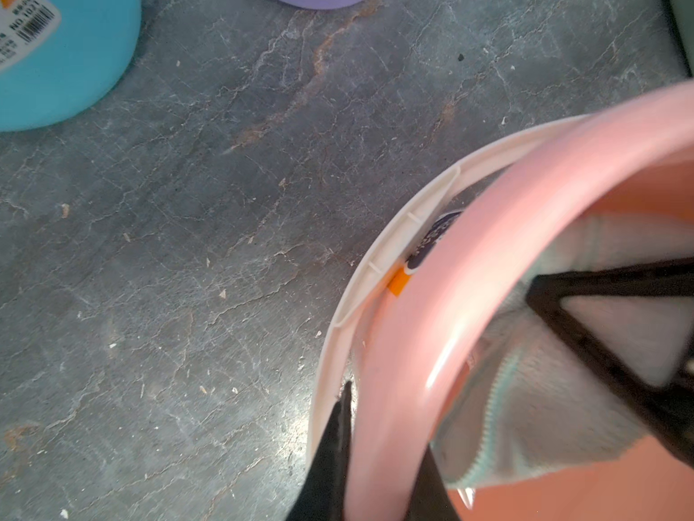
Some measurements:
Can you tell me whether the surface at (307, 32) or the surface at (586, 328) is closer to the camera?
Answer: The surface at (586, 328) is the nearer one.
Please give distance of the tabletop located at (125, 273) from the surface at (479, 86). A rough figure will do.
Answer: About 12 in apart.
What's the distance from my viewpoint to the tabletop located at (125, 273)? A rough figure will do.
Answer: Estimated at 9 in.
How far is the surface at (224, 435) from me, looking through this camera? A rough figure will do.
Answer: Looks like 9 in.
